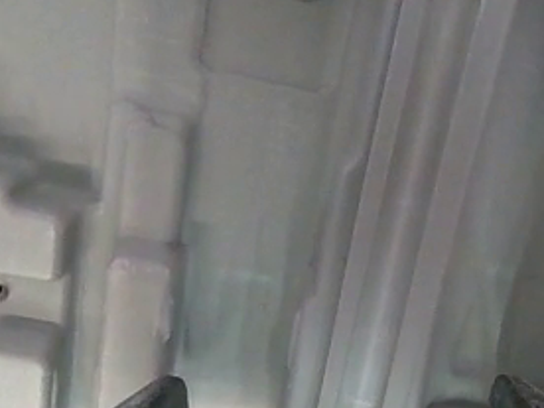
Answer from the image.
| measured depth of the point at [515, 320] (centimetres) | 14 |
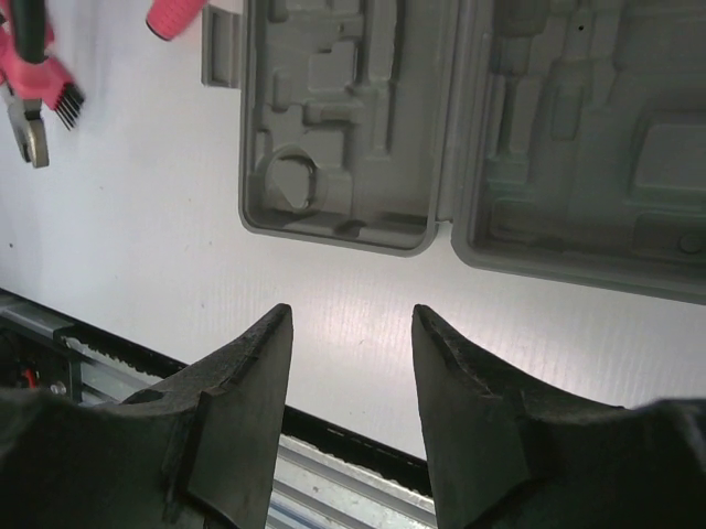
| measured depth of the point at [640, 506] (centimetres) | 4 |
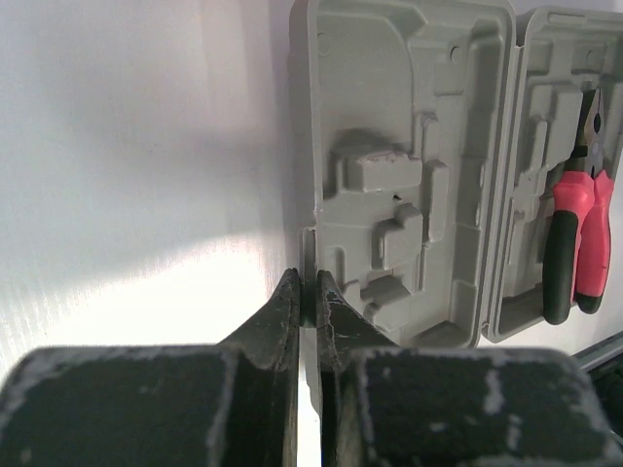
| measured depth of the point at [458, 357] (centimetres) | 3 |
